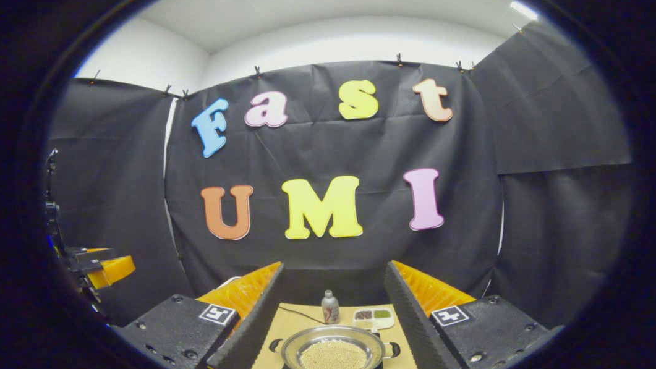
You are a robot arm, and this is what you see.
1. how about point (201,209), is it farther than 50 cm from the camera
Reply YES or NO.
YES
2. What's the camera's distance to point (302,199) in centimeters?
about 89.7 cm
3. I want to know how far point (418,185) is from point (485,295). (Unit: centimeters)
about 89.0 cm
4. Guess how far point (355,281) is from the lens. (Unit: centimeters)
about 82.0 cm
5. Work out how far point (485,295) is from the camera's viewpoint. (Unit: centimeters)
about 69.9 cm
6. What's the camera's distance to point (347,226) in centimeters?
about 85.2 cm
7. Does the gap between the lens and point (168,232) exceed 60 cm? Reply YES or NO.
YES
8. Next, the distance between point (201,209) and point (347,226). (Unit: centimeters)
about 79.3 cm
